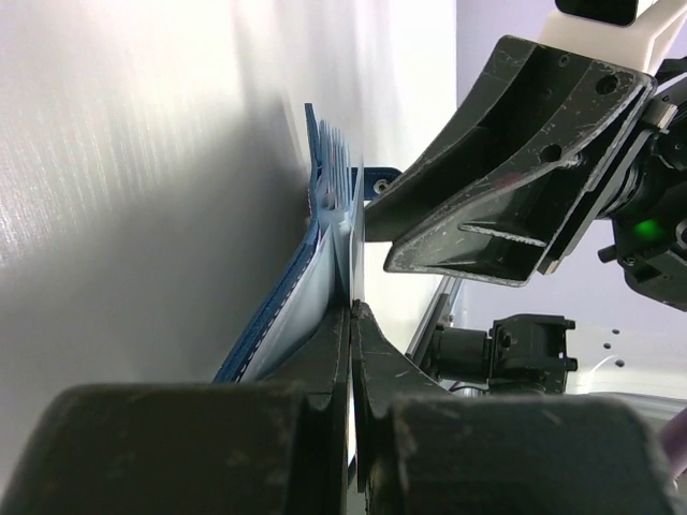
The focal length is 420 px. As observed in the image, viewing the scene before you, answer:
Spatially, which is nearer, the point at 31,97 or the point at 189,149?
the point at 31,97

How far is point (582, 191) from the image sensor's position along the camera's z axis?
0.181m

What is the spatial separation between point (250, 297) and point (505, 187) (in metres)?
0.114

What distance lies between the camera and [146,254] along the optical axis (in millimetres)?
126

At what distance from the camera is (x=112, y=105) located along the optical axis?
0.112 m

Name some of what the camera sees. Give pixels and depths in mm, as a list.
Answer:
- card holder (282, 306): 98 mm
- white table (128, 161): 118 mm

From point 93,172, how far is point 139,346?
0.170ft

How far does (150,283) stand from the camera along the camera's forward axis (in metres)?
0.128

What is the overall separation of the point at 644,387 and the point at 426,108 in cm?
35.7

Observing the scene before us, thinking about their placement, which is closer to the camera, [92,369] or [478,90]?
[92,369]

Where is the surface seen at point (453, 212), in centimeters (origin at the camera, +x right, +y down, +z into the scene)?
(4.3, -1.9, 17.3)

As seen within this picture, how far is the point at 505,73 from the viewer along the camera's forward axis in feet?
0.646

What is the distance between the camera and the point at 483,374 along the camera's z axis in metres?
0.466

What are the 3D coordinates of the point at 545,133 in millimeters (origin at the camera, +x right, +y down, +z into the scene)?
(82, -52, 174)

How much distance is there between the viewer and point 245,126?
0.545 ft

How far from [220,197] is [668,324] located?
0.801 meters

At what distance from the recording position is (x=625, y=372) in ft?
1.345
